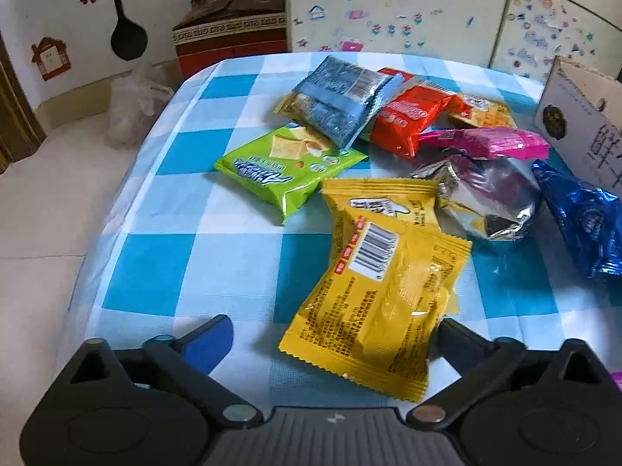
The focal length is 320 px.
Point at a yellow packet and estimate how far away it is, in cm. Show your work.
Location: (380, 303)
Edges: (320, 279), (438, 321)
Size in the image = sqrt((438 - 320)**2 + (321 - 279)**2) = 125 px
Actual size ~ 5.6 cm
Depth = focal length * actual size / size in the image = 320 * 5.6 / 125 = 14.3 cm
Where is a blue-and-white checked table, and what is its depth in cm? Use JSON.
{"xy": [181, 251], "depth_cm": 17.6}
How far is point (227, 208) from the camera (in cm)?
19.4
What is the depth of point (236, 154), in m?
0.200
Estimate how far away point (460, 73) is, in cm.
32.2
